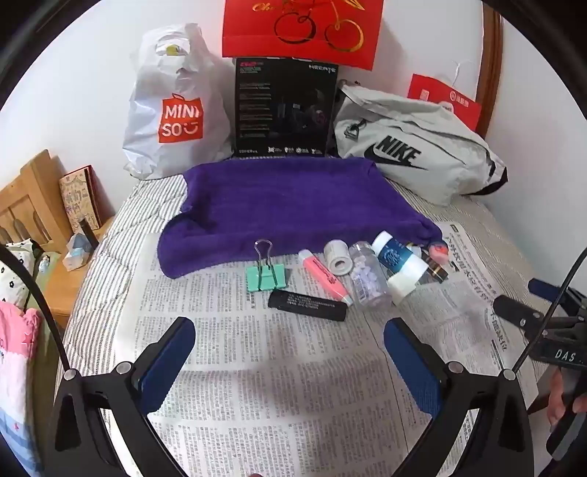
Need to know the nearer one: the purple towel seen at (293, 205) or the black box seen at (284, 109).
the purple towel
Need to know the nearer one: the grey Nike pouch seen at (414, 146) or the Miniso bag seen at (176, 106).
the Miniso bag
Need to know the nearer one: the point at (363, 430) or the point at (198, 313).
the point at (363, 430)
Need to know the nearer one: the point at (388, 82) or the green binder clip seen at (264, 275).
the green binder clip seen at (264, 275)
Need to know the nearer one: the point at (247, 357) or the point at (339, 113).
the point at (247, 357)
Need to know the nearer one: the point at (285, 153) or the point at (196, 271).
the point at (196, 271)
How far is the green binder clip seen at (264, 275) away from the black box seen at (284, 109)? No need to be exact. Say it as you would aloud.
three hundred sixty-four millimetres
